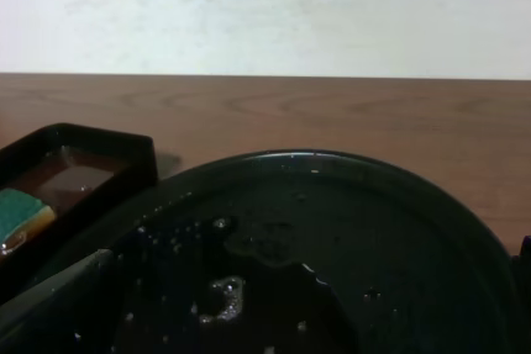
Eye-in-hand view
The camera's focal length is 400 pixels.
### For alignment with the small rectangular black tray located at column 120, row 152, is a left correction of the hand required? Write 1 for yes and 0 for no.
1

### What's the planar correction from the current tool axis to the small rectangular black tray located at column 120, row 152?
216 mm to the left / 141 mm down

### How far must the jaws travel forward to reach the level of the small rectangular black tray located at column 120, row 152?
331 mm

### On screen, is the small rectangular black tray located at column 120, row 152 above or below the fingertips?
above

